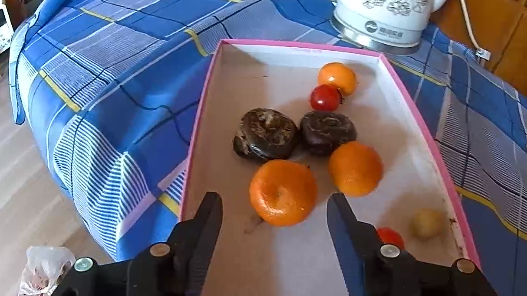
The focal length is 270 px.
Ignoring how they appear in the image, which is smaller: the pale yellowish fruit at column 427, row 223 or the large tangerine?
the pale yellowish fruit
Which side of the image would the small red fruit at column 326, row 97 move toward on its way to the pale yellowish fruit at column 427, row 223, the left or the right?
right
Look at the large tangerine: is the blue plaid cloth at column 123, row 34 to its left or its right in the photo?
left
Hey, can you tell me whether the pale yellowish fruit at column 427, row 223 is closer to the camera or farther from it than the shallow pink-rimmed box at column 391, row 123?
closer
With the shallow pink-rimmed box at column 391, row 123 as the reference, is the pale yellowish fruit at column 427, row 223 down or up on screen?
down
